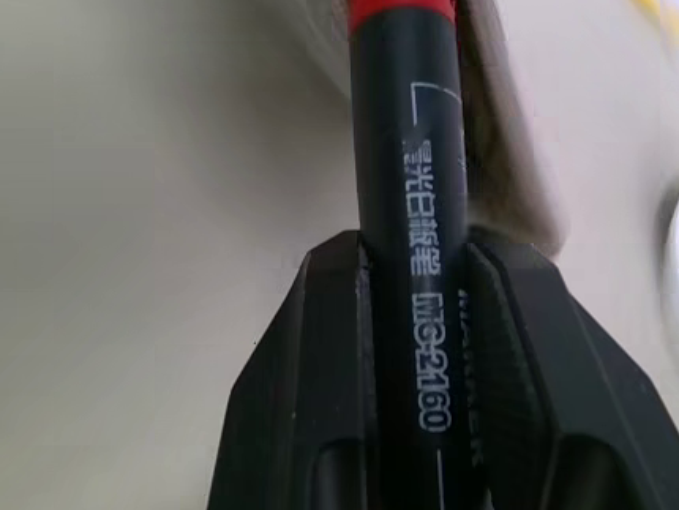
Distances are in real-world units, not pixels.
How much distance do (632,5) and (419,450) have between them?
1.815ft

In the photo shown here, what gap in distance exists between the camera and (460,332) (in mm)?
78

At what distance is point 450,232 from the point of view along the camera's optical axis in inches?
3.25

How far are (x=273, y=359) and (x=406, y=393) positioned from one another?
0.061ft

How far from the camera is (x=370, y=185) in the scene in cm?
8.7

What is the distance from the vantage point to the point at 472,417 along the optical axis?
7.6cm

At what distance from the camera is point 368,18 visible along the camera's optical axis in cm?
9.1

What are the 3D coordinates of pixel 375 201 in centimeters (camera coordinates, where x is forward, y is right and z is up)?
(8.6, 0.5, 0.7)

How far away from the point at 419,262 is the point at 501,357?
1.8 cm

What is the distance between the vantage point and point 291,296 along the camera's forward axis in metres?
0.075

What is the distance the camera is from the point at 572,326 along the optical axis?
2.60 inches

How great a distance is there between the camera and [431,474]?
0.240ft

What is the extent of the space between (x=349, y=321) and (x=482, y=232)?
0.028m

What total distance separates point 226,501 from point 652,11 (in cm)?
62.6

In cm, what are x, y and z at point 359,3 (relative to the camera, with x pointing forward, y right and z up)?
(9.4, 0.3, 3.9)

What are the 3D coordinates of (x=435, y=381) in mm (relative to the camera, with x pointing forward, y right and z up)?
(75, 11, -15)

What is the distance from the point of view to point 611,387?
0.062m
